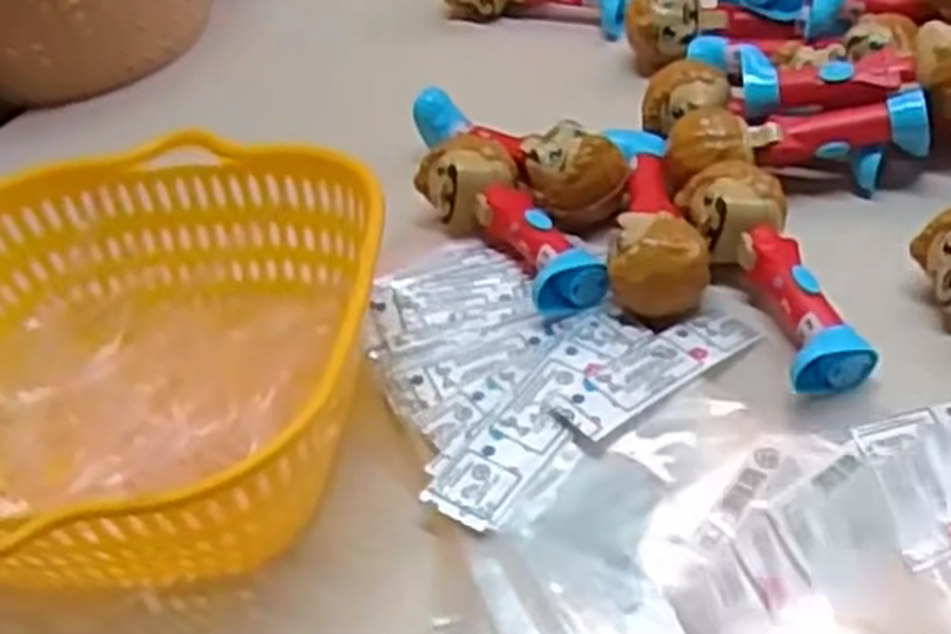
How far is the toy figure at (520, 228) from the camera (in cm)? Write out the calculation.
Edge pixels: (439, 145), (586, 310)
True span ≈ 10.0 cm
Apparent span = √((586 − 439)² + (310 − 145)²) = 221 px
Focal length ≈ 1130 px
Depth = focal length × true span / apparent span = 1130 × 10.0 / 221 = 51.1 cm
